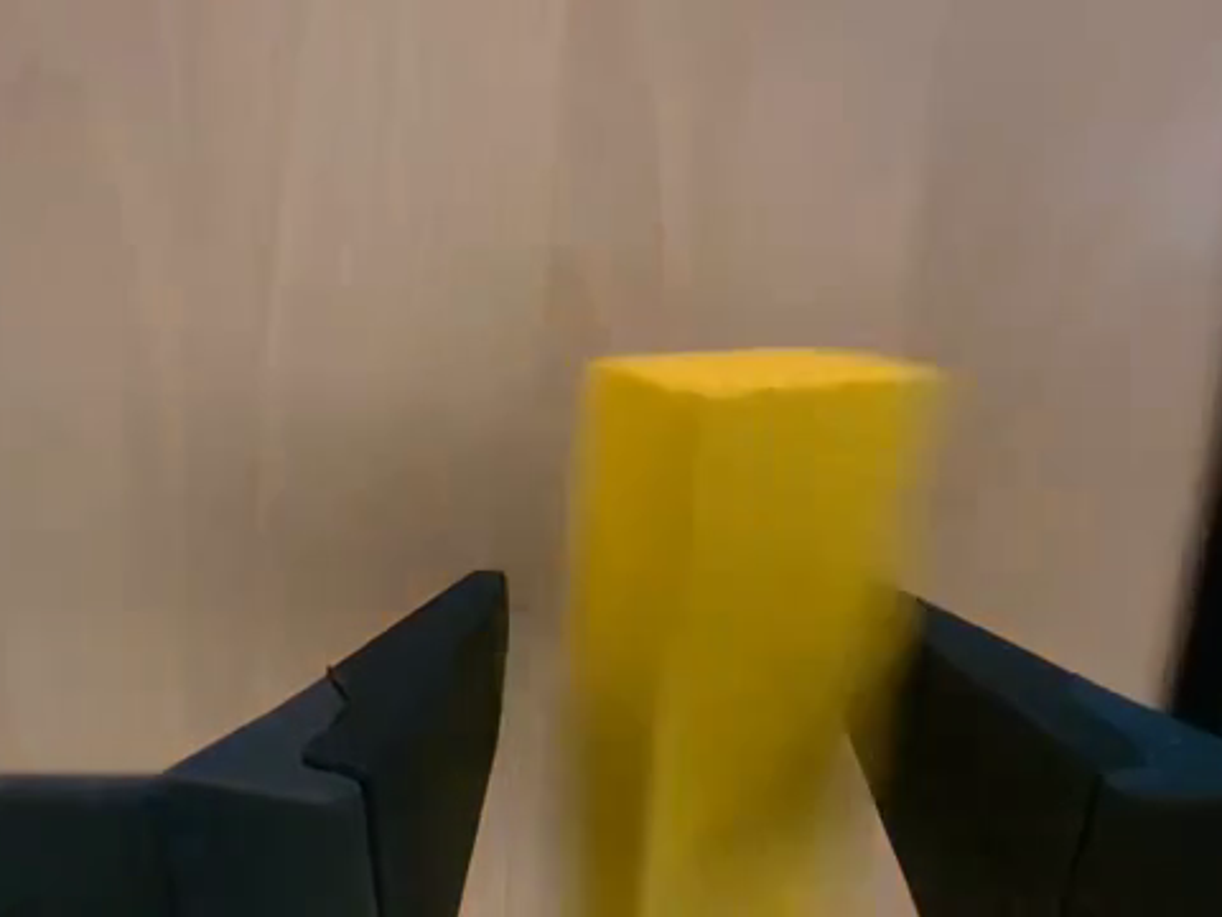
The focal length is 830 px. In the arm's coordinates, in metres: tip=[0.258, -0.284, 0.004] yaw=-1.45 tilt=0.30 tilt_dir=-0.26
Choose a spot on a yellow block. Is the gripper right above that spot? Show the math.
Yellow block: at (734, 635)
Where the gripper would land: (653, 608)
Offset right in the image ≈ 0.003 m
Offset up in the image ≈ 0.005 m (measured parallel to the ground, though from here the point appears below the landing spot)
Image right, in the arm's axes = (cos(yaw), sin(yaw)) = (cos(-1.45), sin(-1.45)) = (0.121, -0.993)
Image up, in the arm's axes = (-sin(yaw), cos(yaw)) = (0.993, 0.121)
Move = offset right * image right + offset up * image up = 0.003 * (0.121, -0.993) + 0.005 * (0.993, 0.121) = (0.005, -0.002) m
Goal = tip + move = (0.258, -0.284) + (0.005, -0.002) = (0.263, -0.286) m
Distance to move = sqrt(0.005^2 + (-0.002)^2) = 0.005 m
Lined up (within 0.02 m)? 0.005 < 0.02, so yes
